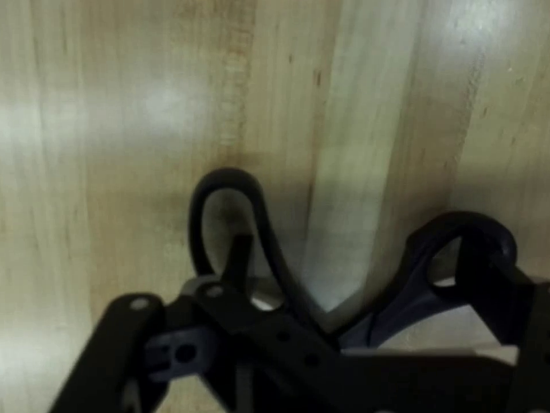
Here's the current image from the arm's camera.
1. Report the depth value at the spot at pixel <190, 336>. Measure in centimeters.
That's 11.1 cm.
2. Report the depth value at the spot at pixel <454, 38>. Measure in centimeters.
That's 14.0 cm.
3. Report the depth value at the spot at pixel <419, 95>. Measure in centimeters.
That's 14.5 cm.
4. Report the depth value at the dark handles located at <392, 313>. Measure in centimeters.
That's 16.6 cm.
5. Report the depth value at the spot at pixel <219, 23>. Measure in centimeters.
That's 13.2 cm.
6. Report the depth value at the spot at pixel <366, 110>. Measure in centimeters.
That's 14.5 cm.
